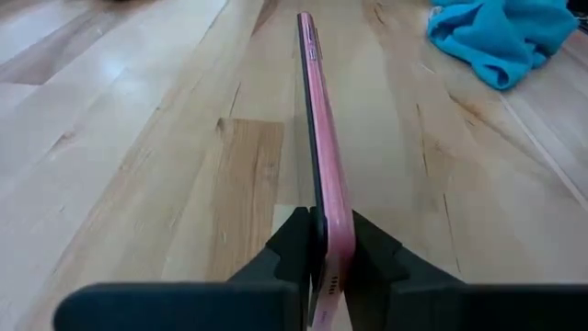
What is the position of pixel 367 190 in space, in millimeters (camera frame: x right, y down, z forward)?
(44, 15, 178)

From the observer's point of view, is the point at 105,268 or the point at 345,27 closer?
the point at 105,268

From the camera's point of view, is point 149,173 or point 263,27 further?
point 263,27

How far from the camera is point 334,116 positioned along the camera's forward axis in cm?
22.8

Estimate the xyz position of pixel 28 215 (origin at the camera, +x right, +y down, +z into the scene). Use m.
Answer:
(-0.135, 0.026, 0.151)

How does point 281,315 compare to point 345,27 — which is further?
point 345,27

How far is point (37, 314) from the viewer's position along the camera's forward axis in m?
0.120

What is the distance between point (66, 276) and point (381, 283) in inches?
5.48

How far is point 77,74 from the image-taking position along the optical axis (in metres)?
0.246

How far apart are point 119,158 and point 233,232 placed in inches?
3.57

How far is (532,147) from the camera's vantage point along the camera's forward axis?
0.218 m

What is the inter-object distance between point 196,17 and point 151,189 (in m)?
0.261

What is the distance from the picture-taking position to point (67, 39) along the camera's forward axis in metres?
0.287

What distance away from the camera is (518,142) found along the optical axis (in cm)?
22.3

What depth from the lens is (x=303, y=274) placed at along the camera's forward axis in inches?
2.59

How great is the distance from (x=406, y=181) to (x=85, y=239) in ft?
0.586

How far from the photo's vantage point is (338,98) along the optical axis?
24.6cm

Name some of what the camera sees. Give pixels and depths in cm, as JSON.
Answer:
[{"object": "pink phone", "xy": [320, 157], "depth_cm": 9.4}]
